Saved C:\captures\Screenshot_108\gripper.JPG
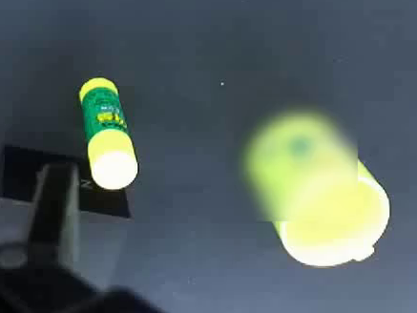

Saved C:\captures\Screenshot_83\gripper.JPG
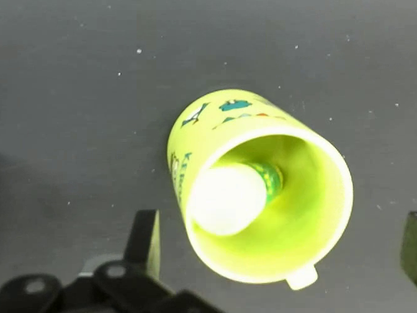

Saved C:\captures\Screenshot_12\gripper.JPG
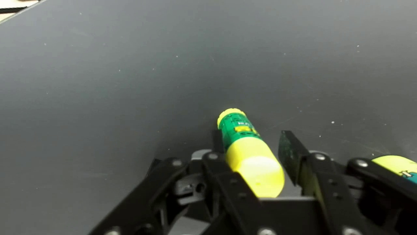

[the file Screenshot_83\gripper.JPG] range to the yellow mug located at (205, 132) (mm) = 234
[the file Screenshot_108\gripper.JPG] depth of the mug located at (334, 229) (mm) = 531
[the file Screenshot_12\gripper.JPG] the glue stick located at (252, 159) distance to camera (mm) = 126
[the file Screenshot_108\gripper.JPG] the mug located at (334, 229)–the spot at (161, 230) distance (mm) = 176
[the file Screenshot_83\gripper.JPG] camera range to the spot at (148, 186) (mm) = 313
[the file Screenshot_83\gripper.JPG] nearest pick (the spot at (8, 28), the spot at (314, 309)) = spot at (8, 28)
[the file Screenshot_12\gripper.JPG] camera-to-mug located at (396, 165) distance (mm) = 234
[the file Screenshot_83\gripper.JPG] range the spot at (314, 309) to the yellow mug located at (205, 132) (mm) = 221
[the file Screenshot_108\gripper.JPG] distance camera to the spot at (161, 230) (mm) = 643
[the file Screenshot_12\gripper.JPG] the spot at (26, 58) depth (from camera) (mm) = 218
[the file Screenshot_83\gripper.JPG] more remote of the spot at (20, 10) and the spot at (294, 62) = spot at (294, 62)
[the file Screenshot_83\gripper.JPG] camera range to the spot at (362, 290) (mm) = 382
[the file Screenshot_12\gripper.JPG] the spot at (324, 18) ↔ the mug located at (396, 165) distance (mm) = 159
